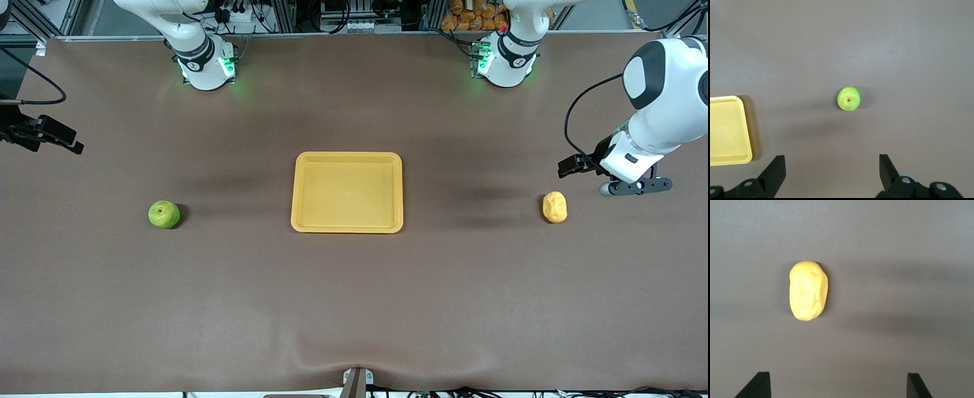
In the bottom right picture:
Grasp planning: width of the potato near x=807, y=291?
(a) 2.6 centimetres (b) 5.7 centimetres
(b) 5.7 centimetres

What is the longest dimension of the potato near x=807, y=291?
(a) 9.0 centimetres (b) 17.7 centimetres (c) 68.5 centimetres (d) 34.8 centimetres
(a) 9.0 centimetres

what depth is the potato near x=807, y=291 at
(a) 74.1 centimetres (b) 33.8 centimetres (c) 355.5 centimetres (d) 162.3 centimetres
(b) 33.8 centimetres

